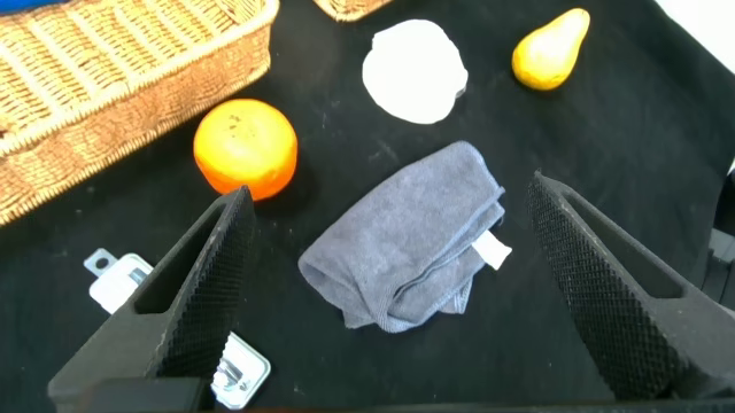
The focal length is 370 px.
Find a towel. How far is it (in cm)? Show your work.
Location: (409, 258)
Edge pixels: (370, 191), (466, 301)
Apparent size = sqrt((466 - 370)^2 + (301 - 191)^2) = 146 px
Physical size: about 11.8 cm
Distance from the camera = focal length * physical size / apparent size = 370 * 11.8 / 146 = 29.9 cm
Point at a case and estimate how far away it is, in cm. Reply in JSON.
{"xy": [115, 281], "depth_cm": 24.2}
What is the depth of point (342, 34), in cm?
38.2
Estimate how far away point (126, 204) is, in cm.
26.7
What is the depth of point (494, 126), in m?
0.399
